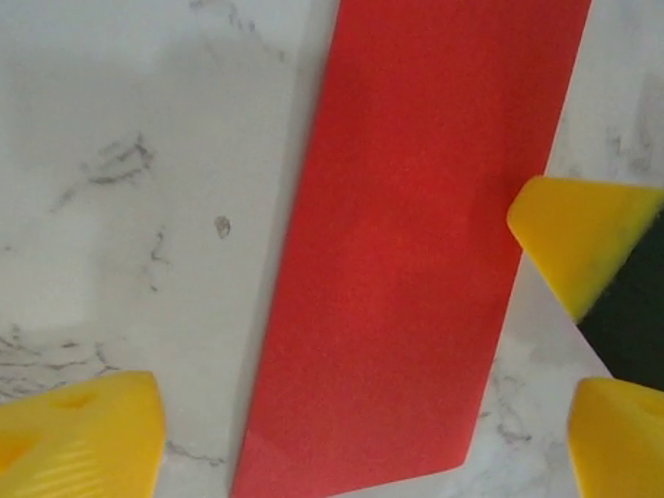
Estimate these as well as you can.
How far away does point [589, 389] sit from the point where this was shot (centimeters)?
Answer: 8.5 centimeters
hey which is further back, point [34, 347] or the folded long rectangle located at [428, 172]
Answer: The folded long rectangle located at [428, 172]
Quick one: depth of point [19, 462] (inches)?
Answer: 2.6 inches
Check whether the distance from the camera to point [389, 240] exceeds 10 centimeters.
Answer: Yes
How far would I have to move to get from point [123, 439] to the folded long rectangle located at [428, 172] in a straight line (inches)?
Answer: 4.5 inches
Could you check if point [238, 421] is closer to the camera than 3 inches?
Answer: No
